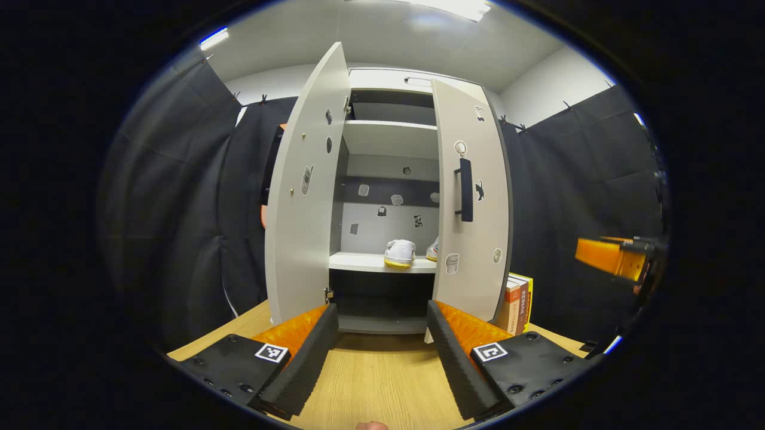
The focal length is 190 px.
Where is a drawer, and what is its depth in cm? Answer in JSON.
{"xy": [391, 79], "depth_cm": 48.4}
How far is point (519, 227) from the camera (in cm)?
92.2
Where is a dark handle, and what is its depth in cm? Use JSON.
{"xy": [466, 171], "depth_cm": 37.3}
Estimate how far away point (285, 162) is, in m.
0.210
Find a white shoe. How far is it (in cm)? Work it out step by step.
Pixel: (399, 252)
Endpoints: (384, 252), (414, 254)
Span in pixels = sqrt((414 - 384)**2 + (254 - 252)**2) = 30 px
True span ~ 7.2 cm
Depth = focal length * true span / span in pixels = 190 * 7.2 / 30 = 45.6 cm
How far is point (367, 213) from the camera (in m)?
0.741
